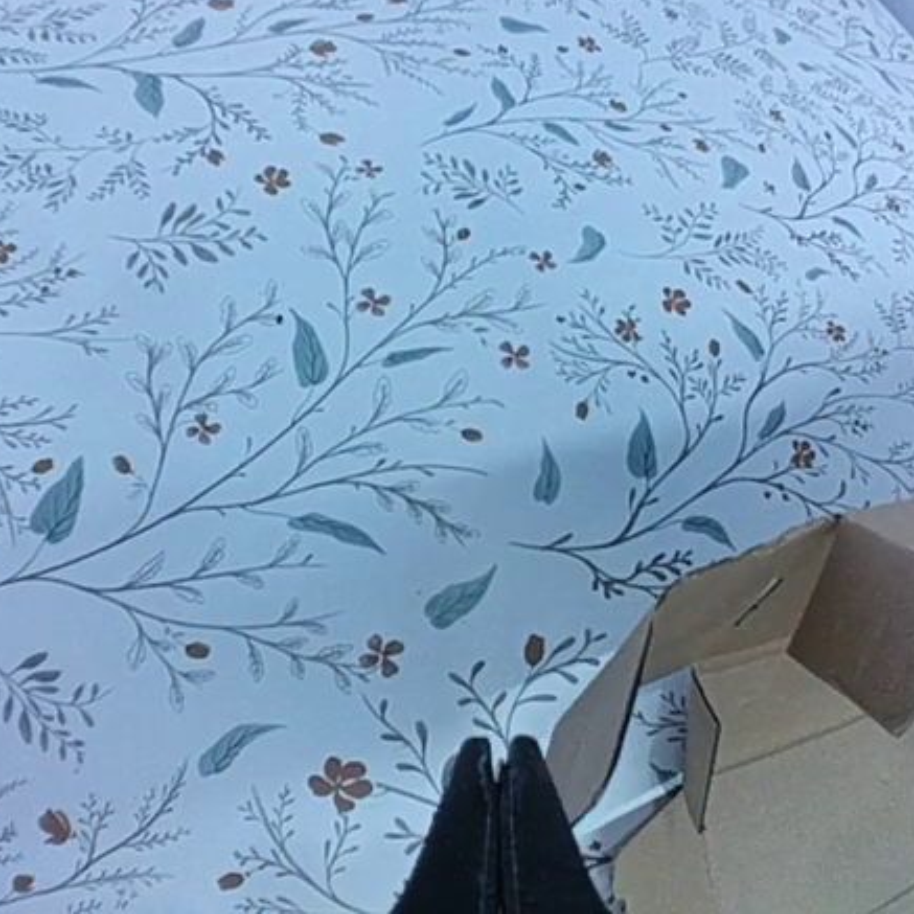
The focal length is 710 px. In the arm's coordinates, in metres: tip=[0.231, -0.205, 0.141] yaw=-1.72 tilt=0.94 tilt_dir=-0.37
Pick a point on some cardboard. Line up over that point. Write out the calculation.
Cardboard: at (864, 766)
Where the gripper would land: (375, 749)
Gap right in the picture ≈ 0.208 m
Gap up in the picture ≈ -0.020 m
Picture right, in the arm's axes = (cos(yaw), sin(yaw)) = (cos(-1.72), sin(-1.72)) = (-0.149, -0.989)
Picture up, in the arm's axes = (-sin(yaw), cos(yaw)) = (0.989, -0.149)
Move = gap right × picture right + gap up × picture up = 0.208 × (-0.149, -0.989) + (-0.020) × (0.989, -0.149) = (-0.051, -0.203) m
New position = tip + move = (0.231, -0.205) + (-0.051, -0.203) = (0.180, -0.408) m
Distance to move = √((-0.051)² + (-0.203)²) = 0.209 m
Lined up already (within 0.02 m)? 0.209 ≥ 0.02, so no
